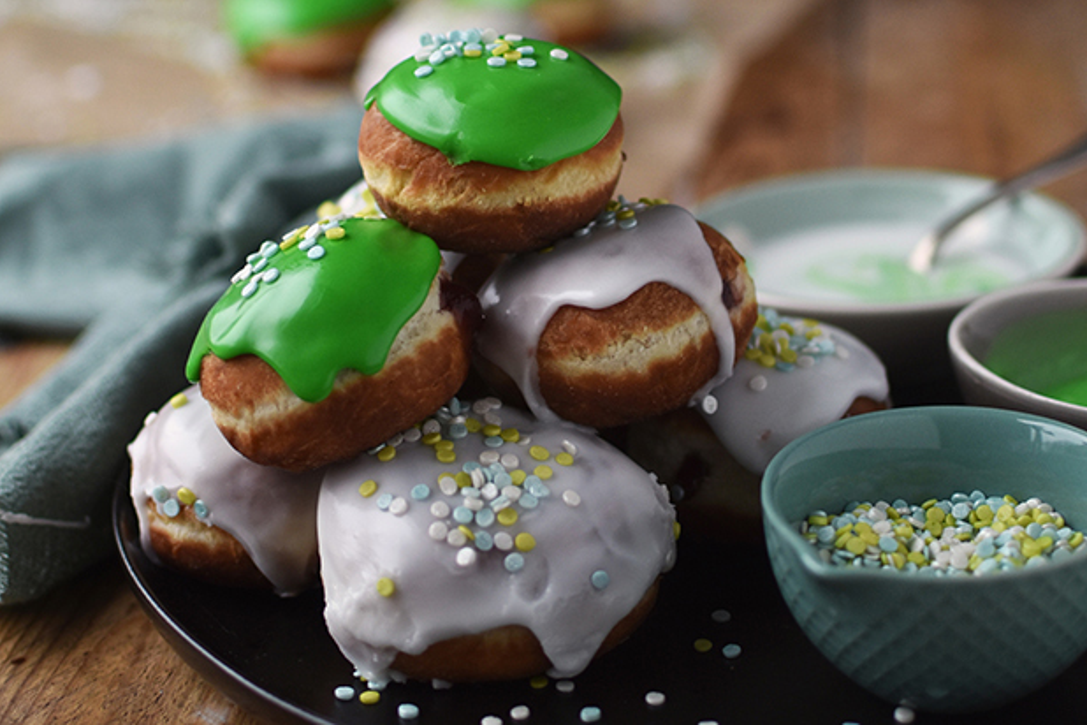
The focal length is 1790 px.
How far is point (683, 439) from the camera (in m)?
0.419
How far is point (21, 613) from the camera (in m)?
0.440
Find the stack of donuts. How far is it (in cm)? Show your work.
Location: (458, 379)
Endpoints: (331, 632), (611, 83)
Apparent size = √((611 − 331)² + (632 − 83)²) = 616 px
True size ≈ 13.4 cm
Distance from the camera = focal length × true size / apparent size = 1790 × 13.4 / 616 = 38.9 cm
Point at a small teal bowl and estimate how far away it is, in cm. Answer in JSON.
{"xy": [954, 611], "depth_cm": 34.9}
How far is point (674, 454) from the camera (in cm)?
42.0
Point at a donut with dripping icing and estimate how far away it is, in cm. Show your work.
Location: (488, 548)
Endpoints: (322, 569), (674, 527)
Apparent size = √((674 − 322)² + (569 − 527)²) = 354 px
True size ≈ 7.5 cm
Distance from the camera = focal length × true size / apparent size = 1790 × 7.5 / 354 = 37.9 cm
